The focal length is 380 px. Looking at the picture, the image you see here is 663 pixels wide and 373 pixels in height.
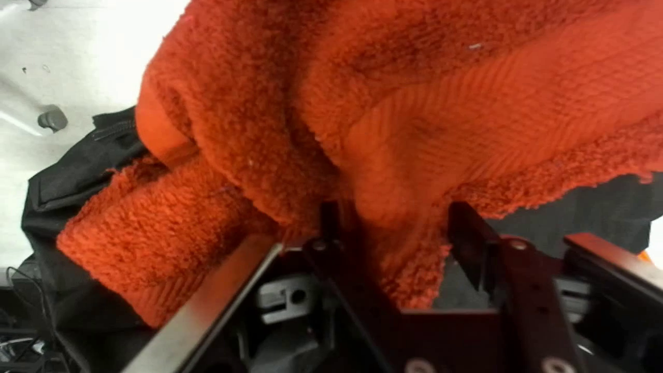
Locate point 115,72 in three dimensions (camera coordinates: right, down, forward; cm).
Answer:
(-67.7, -35.8, 118.6)

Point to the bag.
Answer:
(62,176)

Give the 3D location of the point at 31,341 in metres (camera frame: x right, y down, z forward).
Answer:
(-1.147, 0.588, 1.451)

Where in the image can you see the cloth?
[243,114]

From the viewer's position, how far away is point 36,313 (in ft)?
3.28

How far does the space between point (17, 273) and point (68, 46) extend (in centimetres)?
67.9

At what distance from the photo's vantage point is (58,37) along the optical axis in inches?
45.15

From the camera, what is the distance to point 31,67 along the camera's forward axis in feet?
3.90

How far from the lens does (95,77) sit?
1.20 metres

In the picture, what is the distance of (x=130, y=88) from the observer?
120.4 centimetres

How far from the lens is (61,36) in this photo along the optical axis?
3.756ft

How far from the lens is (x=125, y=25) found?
3.690 ft

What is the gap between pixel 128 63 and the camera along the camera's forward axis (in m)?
1.17
